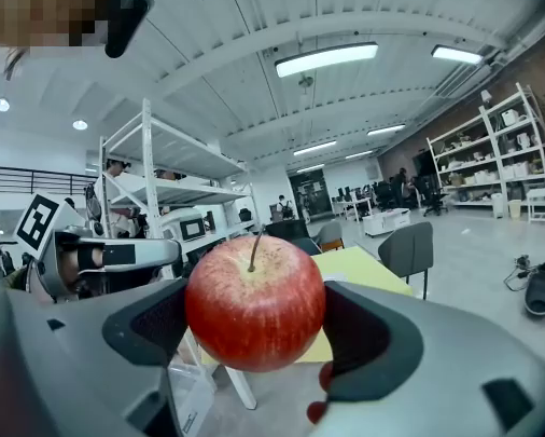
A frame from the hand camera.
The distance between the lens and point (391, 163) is 4.73m.
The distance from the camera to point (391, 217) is 3.25m.
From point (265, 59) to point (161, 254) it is 2.42m.
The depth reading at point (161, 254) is 0.15m.
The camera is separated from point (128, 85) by 0.99m.
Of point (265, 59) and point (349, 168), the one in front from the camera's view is point (265, 59).
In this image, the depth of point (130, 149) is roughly 0.98m.
